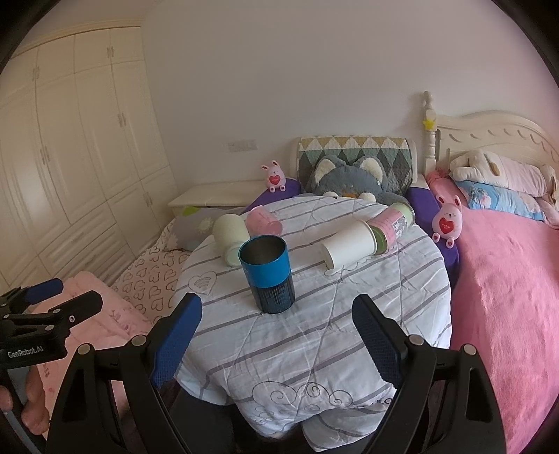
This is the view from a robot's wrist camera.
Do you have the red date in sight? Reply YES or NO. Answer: NO
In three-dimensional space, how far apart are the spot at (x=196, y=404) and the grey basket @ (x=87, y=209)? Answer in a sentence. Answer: I don't see a grey basket.
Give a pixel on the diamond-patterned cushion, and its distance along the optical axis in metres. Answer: (x=356, y=148), 1.048 meters
